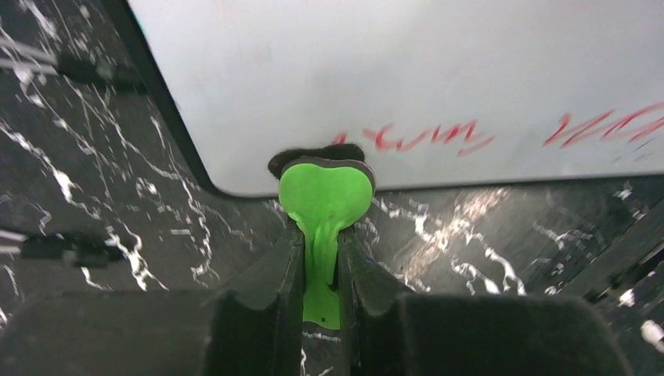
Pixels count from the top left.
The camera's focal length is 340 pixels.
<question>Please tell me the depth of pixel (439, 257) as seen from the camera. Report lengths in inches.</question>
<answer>10.3 inches</answer>
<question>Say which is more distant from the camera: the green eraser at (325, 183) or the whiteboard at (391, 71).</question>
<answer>the green eraser</answer>
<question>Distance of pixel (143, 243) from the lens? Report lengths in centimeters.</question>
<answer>28.8 centimeters</answer>
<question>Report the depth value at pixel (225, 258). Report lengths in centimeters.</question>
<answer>28.0 centimeters</answer>
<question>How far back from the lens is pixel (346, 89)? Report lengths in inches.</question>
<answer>4.1 inches</answer>
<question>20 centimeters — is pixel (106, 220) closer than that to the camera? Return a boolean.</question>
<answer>false</answer>
